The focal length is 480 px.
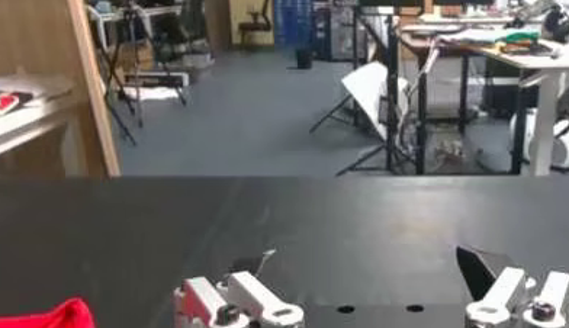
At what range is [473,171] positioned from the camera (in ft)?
8.51

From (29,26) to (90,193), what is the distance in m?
1.08

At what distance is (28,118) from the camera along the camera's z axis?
109.8cm

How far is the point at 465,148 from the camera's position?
295.9cm

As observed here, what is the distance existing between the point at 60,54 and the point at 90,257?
1.22m

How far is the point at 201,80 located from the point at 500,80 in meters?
3.23

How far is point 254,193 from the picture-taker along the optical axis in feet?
1.96

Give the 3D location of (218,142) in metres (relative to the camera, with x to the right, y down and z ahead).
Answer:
(-0.448, -0.150, 3.421)

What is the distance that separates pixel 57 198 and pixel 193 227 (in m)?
0.21

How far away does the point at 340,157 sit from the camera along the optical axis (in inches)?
118.12

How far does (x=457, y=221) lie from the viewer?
19.49 inches

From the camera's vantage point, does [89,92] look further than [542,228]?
Yes

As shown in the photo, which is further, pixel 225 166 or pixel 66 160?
pixel 225 166

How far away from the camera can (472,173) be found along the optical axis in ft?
8.38

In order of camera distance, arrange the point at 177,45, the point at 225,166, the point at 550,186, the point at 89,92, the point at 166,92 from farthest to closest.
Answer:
the point at 177,45
the point at 166,92
the point at 225,166
the point at 89,92
the point at 550,186

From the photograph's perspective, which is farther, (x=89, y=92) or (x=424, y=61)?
(x=424, y=61)

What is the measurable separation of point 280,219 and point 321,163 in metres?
2.40

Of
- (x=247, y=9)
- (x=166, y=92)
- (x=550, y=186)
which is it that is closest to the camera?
(x=550, y=186)

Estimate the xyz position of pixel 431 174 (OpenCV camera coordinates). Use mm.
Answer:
(813, 60, 2561)

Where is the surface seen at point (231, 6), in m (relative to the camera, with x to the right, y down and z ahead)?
(-0.810, -2.463, 7.549)

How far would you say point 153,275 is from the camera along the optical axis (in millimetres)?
456

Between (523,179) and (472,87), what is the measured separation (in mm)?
3713

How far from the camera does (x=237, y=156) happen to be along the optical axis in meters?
3.17
